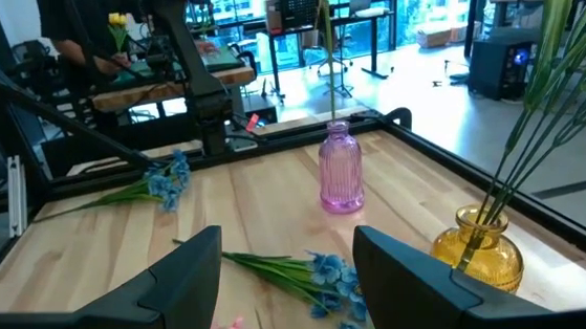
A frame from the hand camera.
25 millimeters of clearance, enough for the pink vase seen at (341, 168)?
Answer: No
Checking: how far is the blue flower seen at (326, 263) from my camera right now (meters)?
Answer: ~0.347 meters
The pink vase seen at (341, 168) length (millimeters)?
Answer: ~132 millimeters
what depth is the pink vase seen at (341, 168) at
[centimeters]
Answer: ~46.8 centimeters
